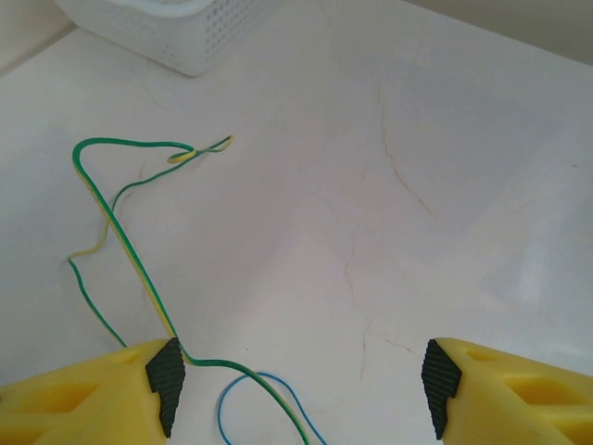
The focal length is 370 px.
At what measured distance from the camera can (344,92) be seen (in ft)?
1.357

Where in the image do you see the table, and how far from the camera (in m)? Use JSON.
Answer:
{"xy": [435, 139], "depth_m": 0.384}

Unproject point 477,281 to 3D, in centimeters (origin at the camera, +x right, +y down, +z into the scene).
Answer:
(15.3, 5.0, 30.7)

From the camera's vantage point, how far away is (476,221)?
1.102 ft

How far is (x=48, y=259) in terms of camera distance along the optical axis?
30.2cm

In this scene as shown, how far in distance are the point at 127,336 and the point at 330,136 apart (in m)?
0.262

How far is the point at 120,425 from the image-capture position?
0.214ft

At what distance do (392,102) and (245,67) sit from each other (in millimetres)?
176

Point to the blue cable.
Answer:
(273, 377)

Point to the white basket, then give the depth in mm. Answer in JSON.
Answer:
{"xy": [185, 37], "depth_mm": 346}

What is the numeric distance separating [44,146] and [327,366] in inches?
13.50

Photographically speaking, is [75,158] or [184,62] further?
[184,62]

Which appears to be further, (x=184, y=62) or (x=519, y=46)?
(x=519, y=46)

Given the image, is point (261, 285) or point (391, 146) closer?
point (261, 285)

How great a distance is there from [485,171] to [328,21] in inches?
11.17

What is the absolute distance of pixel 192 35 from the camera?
1.136ft

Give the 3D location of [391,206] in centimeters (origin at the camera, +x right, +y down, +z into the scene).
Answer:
(8.8, -1.5, 34.1)

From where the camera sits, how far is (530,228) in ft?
1.097

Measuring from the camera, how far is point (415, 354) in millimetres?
276

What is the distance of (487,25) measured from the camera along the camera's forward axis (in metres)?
0.519

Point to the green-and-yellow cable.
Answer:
[139, 269]
